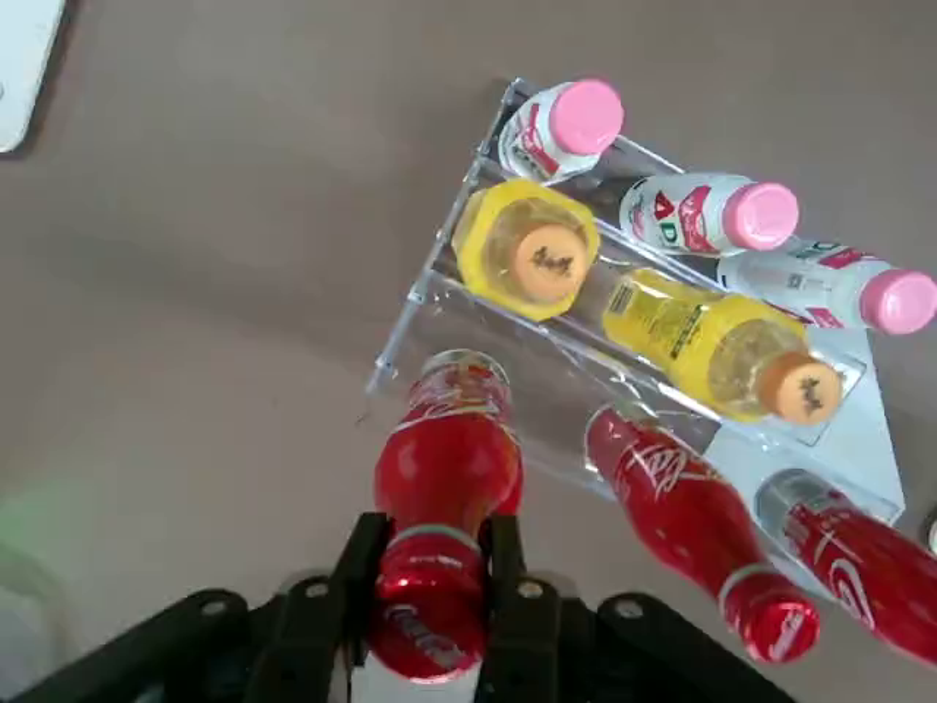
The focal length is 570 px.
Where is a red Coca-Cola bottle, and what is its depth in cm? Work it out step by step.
Location: (684, 511)
Opposite edges: (668, 564), (738, 497)
Size in pixels = sqrt((738 - 668)^2 + (564 - 497)^2) = 97 px
True size: about 4.3 cm
Distance = focal length * true size / size in pixels = 570 * 4.3 / 97 = 25.3 cm
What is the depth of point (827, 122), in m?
0.503
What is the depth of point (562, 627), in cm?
10.2
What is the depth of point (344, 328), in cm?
53.3
